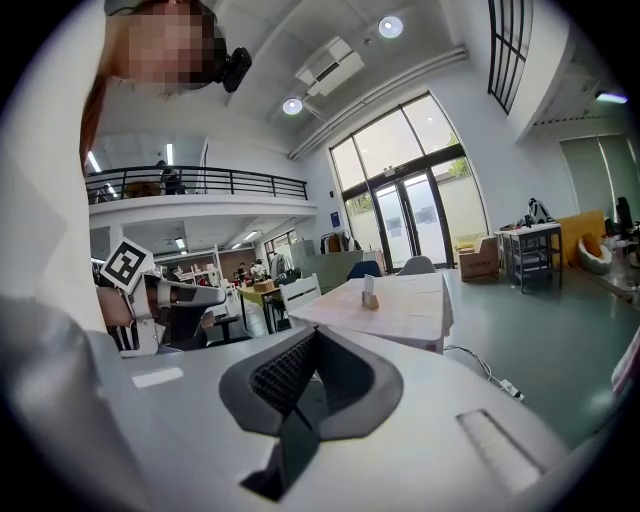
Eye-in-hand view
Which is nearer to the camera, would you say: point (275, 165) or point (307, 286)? Point (307, 286) is nearer the lens.
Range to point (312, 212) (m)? The camera is 5.06 m from point (312, 212).
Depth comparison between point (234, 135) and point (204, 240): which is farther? Point (204, 240) lies farther out.
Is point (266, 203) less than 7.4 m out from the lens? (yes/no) yes
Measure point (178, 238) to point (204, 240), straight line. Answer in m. roughly 1.95 m
